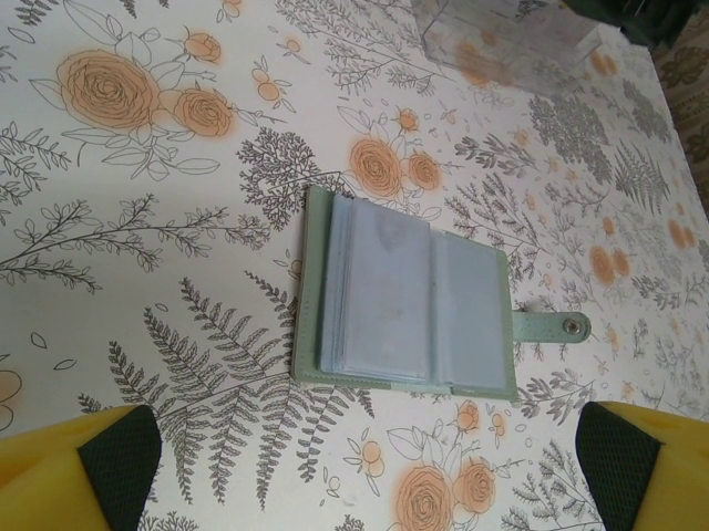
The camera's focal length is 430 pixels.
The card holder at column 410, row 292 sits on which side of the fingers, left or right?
right

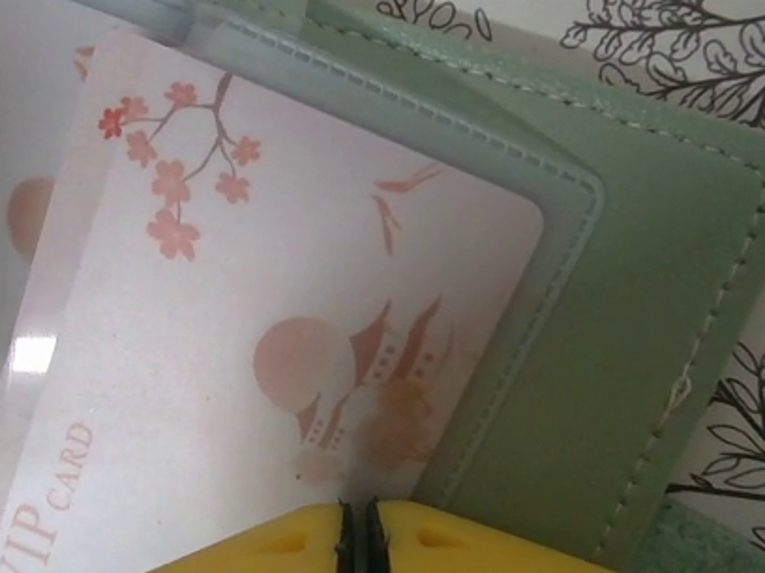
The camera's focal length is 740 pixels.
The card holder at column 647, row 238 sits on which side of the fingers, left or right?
right

